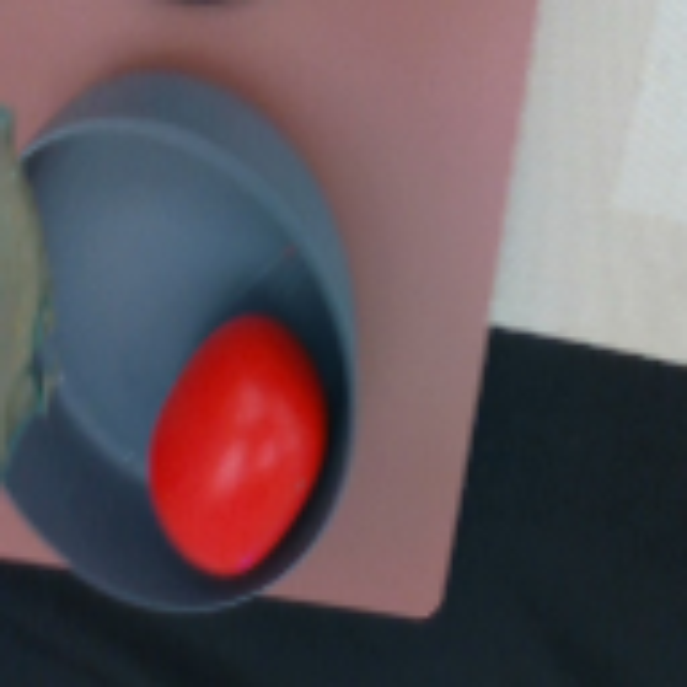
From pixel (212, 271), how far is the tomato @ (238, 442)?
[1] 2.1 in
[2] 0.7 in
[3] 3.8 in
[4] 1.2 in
[1]
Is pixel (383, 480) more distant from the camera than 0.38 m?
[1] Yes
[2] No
[2]
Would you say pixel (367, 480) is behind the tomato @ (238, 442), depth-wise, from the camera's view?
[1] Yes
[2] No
[1]
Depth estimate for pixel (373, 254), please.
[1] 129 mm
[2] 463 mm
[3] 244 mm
[3]
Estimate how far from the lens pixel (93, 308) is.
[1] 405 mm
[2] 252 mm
[2]
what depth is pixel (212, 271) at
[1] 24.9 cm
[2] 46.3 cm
[1]
